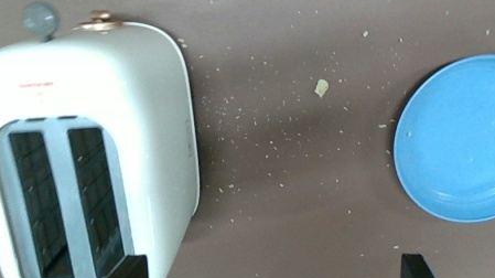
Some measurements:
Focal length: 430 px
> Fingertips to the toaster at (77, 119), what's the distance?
The fingertips are 20.9 centimeters from the toaster at (77, 119).
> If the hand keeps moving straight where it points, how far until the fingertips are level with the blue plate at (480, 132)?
33.1 centimeters or so.
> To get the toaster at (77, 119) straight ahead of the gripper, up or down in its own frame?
To aim directly at the toaster at (77, 119), the end effector must shift, in its own frame, up.
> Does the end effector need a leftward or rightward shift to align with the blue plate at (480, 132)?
Should be right.
